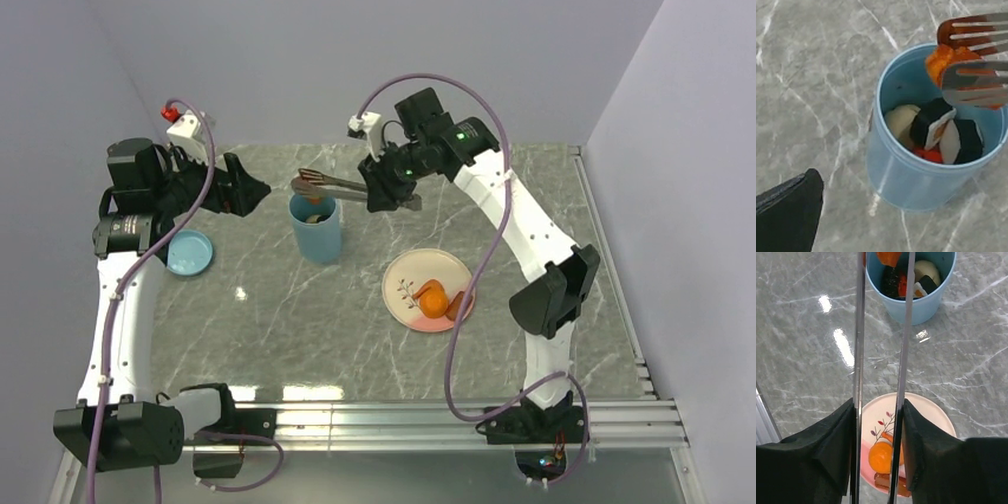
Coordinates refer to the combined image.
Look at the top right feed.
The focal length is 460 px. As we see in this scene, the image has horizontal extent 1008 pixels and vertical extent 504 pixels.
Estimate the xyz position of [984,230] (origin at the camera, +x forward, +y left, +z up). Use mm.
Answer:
(465, -107, -110)

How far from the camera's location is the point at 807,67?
0.518m

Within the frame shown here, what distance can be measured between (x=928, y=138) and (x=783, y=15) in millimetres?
231

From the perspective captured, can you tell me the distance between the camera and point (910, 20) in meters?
0.552

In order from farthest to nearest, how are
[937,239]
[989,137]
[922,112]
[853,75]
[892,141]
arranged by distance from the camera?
1. [853,75]
2. [937,239]
3. [922,112]
4. [989,137]
5. [892,141]

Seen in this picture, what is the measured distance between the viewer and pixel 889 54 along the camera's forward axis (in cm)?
53.3

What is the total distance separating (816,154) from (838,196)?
0.051 meters

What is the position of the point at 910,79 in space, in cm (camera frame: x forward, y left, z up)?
(40.7, -2.7, 4.1)

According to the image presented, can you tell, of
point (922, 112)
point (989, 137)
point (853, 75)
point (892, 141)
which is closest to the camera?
point (892, 141)

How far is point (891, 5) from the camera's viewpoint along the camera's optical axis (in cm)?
55.8

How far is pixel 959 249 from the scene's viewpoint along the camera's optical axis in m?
0.457

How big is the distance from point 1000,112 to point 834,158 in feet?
0.624

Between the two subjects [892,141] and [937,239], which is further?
[937,239]

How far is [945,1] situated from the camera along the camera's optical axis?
0.568 metres

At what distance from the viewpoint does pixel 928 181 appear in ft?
1.192

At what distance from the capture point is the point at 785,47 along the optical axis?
1.723 ft

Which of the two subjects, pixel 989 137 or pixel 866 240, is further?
pixel 866 240

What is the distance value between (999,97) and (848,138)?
0.855 feet

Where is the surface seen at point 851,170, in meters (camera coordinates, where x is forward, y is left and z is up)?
(0.479, 0.029, -0.045)

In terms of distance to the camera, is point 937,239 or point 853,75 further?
point 853,75

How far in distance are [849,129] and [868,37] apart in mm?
115

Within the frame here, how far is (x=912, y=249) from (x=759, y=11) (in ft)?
1.018

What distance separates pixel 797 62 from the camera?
1.702 ft
